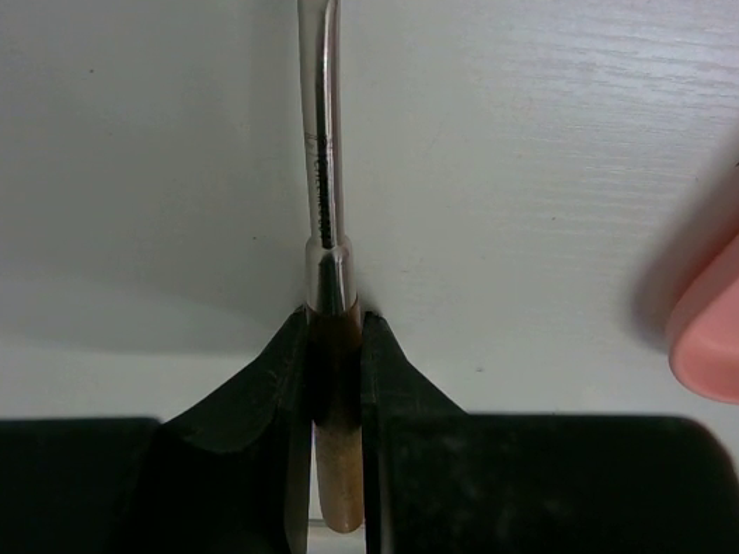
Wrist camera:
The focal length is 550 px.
Which is at a greater distance from the camera, the spot at pixel (460,223) or the spot at pixel (160,342)?
the spot at pixel (160,342)
Report the depth value at the metal utensil located at (323,176). Measure in cm. Roughly is fine.
about 10 cm
How far off is the spot at pixel (506,275) from whoever took this picture? Measure in cm. Roughly is fine.
about 13 cm
